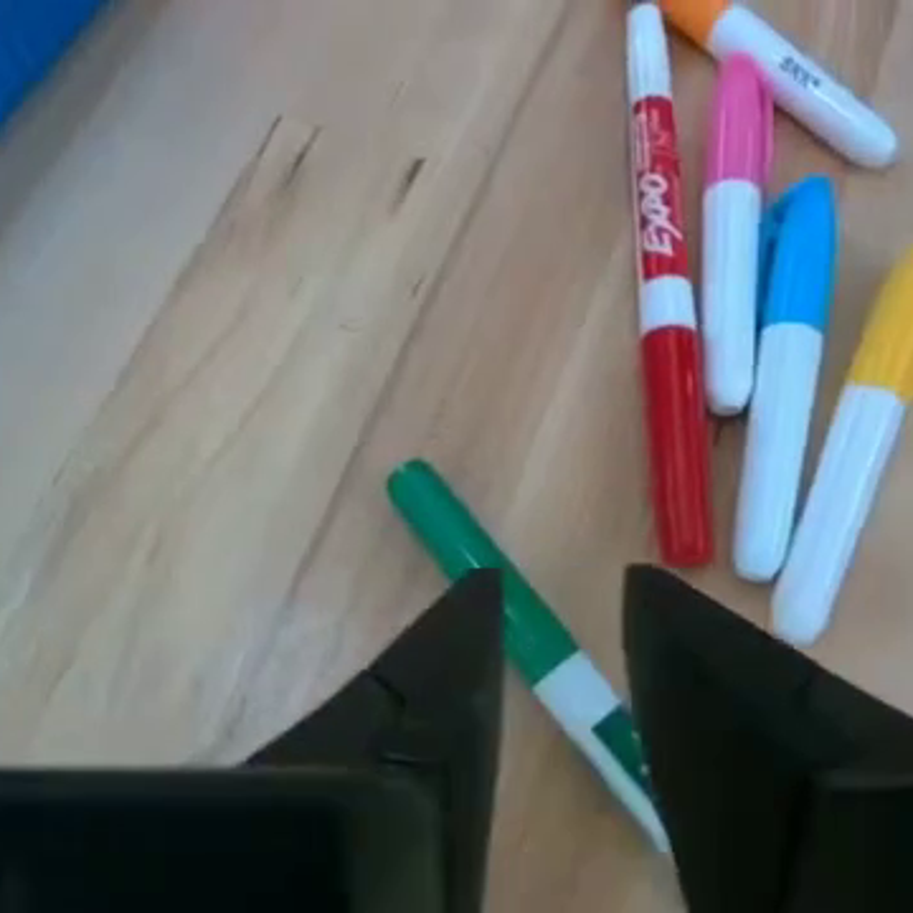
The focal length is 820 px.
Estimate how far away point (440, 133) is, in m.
0.193
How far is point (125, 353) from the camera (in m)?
0.174
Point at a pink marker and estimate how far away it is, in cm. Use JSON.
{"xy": [739, 125], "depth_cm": 17.9}
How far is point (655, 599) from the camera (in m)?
0.094
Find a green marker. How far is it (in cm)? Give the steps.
Location: (566, 680)
Edges: (519, 669), (567, 632)
Size in the image = sqrt((567 - 519)**2 + (669 - 632)**2) = 61 px
Actual size ~ 1.0 cm
Depth = focal length * actual size / size in the image = 820 * 1.0 / 61 = 13.4 cm
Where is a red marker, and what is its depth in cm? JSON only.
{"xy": [673, 366], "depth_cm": 16.0}
